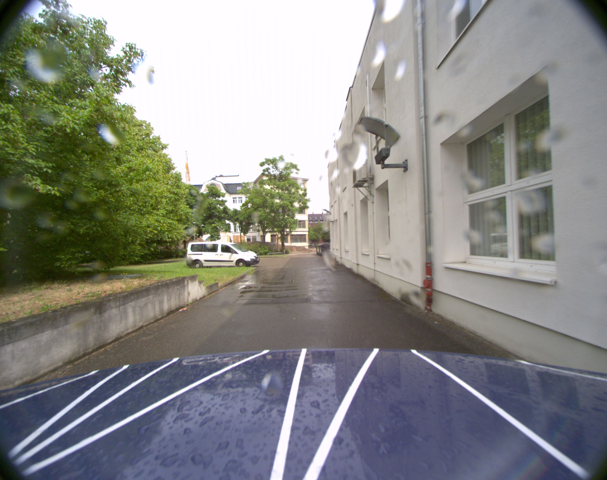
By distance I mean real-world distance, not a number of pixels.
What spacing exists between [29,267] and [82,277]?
1521 millimetres

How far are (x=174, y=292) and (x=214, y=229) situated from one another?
83.0ft

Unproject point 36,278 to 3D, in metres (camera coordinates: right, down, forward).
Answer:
(-6.74, 0.91, 5.36)

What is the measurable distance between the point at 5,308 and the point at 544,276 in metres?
8.37

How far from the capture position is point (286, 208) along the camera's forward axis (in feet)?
110

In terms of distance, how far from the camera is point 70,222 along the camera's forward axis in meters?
4.90

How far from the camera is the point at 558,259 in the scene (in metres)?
2.13

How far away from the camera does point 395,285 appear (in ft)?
18.7

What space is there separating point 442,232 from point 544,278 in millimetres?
1533

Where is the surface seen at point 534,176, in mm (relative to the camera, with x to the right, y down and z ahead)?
(3211, -925, 2985)

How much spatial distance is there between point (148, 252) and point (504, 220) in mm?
22582

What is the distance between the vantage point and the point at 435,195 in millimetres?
4133

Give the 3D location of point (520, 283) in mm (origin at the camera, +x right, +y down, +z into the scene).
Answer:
(2953, 571, 2925)

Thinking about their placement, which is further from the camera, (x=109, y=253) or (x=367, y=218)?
(x=367, y=218)

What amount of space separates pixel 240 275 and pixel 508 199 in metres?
10.5

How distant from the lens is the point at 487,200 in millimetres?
3813

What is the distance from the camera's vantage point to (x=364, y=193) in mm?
8469

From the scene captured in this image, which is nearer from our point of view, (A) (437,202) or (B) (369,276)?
(A) (437,202)

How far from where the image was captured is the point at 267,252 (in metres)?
30.5

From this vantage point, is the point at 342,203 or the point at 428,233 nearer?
the point at 428,233

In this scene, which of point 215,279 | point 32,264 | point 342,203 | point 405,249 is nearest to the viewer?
point 405,249

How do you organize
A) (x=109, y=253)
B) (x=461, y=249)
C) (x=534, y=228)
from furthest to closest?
(x=109, y=253) > (x=461, y=249) > (x=534, y=228)

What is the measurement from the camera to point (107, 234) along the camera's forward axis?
6.50 m
